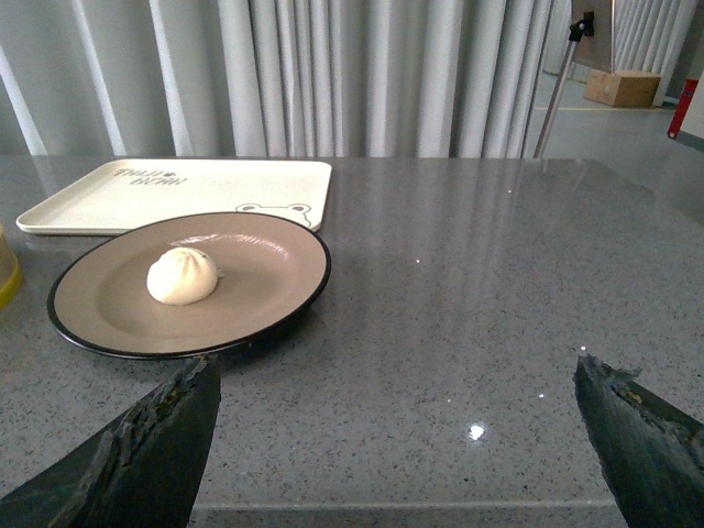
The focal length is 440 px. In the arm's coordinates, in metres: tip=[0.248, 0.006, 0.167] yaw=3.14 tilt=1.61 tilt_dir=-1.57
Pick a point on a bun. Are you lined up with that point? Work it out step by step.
Bun: at (184, 276)
Spot straight below the gripper: below the image
Offset right in the image ≈ -0.150 m
Offset up in the image ≈ 0.237 m
Image right, in the arm's axes = (cos(yaw), sin(yaw)) = (cos(3.14), sin(3.14)) = (-1.000, 0.002)
Image up, in the arm's axes = (-sin(yaw), cos(yaw)) = (-0.002, -1.000)
Move = offset right * image right + offset up * image up = -0.150 * (-1.000, 0.002) + 0.237 * (-0.002, -1.000) = (0.150, -0.237) m
New position = tip + move = (0.248, 0.006) + (0.150, -0.237) = (0.398, -0.231) m
Length of the move = sqrt(0.150^2 + (-0.237)^2) = 0.280 m
Lined up (within 0.02 m)? 0.280 >= 0.02, so no
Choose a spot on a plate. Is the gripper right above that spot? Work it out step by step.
Plate: at (265, 276)
Spot straight below the gripper: below the image
Offset right in the image ≈ -0.093 m
Offset up in the image ≈ 0.279 m
Image right, in the arm's axes = (cos(yaw), sin(yaw)) = (cos(3.14), sin(3.14)) = (-1.000, 0.002)
Image up, in the arm's axes = (-sin(yaw), cos(yaw)) = (-0.002, -1.000)
Move = offset right * image right + offset up * image up = -0.093 * (-1.000, 0.002) + 0.279 * (-0.002, -1.000) = (0.092, -0.279) m
New position = tip + move = (0.248, 0.006) + (0.092, -0.279) = (0.340, -0.273) m
Length of the move = sqrt(0.092^2 + (-0.279)^2) = 0.294 m
Lined up (within 0.02 m)? 0.294 >= 0.02, so no
